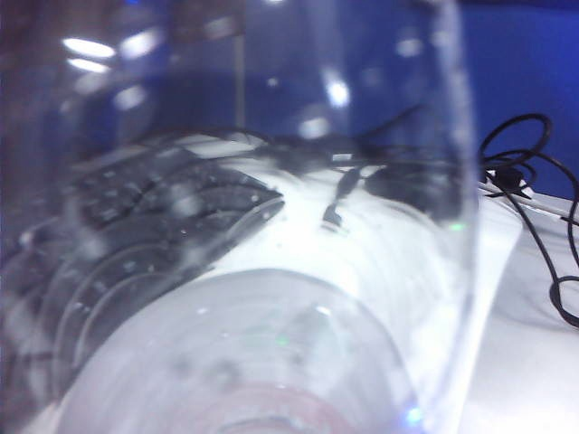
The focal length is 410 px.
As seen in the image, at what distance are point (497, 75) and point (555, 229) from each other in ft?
0.66

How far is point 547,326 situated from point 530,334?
2.3 centimetres

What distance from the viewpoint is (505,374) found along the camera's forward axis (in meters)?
0.32

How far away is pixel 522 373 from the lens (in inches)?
12.74

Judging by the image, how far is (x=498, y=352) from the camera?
0.34 meters

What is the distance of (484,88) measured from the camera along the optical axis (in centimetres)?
52.7

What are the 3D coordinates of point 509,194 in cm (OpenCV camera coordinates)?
(22.5, -2.5, 43.7)

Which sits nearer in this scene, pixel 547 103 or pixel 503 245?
pixel 503 245

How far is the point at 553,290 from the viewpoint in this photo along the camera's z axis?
382mm

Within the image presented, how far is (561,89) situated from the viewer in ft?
1.62

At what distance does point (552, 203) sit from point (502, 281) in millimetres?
180

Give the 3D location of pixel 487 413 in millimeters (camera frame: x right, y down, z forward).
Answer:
(134, 138, 291)

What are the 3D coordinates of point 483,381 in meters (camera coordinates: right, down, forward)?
(0.142, 0.125, 0.315)

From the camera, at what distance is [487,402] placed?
299mm

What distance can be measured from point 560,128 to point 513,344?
30.7cm

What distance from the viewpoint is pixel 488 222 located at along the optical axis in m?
0.40

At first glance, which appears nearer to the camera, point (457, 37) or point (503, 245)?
point (503, 245)

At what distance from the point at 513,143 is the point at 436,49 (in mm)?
157

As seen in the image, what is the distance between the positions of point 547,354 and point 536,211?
0.22 m

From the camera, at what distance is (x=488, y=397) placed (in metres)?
0.30
